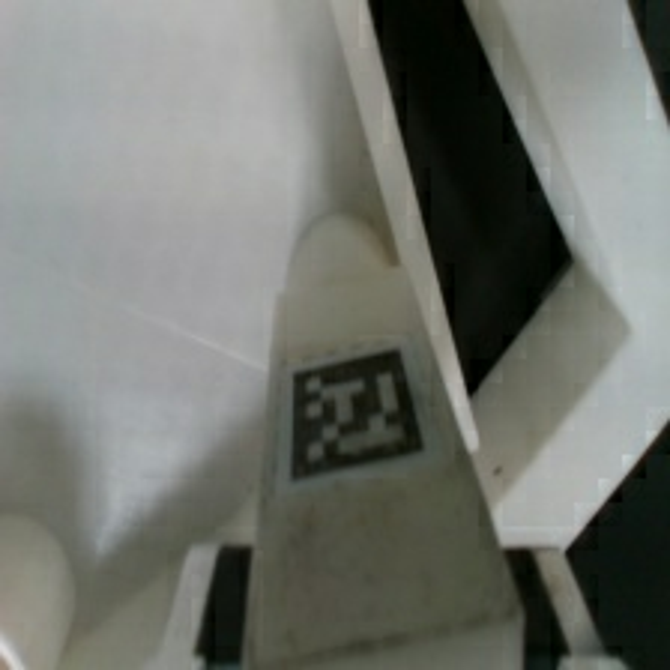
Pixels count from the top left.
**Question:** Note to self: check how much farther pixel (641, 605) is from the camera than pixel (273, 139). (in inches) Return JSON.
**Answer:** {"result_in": 1.7}

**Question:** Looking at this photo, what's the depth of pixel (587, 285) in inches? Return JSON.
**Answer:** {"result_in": 5.0}

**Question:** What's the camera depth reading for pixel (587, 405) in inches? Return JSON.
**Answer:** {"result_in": 4.7}

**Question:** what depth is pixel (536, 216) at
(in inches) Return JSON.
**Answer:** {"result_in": 5.3}

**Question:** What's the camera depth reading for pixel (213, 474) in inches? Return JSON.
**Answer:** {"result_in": 5.2}

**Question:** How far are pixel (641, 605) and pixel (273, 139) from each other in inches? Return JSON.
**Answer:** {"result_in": 6.2}

